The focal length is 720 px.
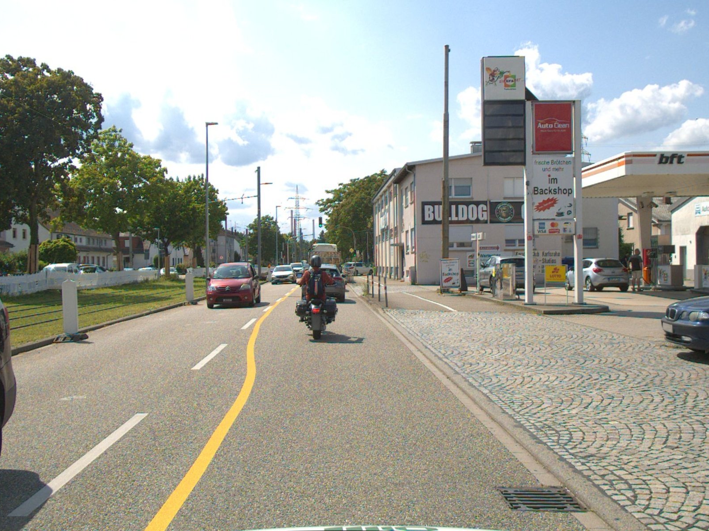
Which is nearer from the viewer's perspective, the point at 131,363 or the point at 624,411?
the point at 624,411

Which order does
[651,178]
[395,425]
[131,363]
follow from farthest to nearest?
[651,178]
[131,363]
[395,425]

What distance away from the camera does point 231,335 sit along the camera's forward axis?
1477 cm

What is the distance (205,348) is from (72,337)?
3685 millimetres

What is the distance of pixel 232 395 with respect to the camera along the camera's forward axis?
825cm

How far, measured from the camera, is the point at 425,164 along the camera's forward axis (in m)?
46.2

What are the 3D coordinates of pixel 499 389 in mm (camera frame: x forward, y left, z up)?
(8595, -1732, -1415)

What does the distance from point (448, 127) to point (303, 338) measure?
2131 cm

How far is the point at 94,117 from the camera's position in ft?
127

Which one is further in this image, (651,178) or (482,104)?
(651,178)

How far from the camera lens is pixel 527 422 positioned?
6.78 meters

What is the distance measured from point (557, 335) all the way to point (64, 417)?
9669 millimetres

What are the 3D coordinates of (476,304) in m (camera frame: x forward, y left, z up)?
(23.67, -4.01, -1.22)

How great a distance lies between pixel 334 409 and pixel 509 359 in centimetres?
423

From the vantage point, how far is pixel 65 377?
32.7ft

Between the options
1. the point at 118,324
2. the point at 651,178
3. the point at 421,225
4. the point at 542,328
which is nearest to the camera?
the point at 542,328

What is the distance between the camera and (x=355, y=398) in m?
8.25

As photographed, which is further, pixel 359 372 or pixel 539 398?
pixel 359 372

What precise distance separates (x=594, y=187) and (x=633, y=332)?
54.6 feet

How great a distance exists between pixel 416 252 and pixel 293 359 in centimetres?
3536

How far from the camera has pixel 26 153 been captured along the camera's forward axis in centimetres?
3412

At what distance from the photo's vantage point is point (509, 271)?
93.0 ft

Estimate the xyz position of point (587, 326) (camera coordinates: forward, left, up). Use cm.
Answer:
(1570, -508, -127)
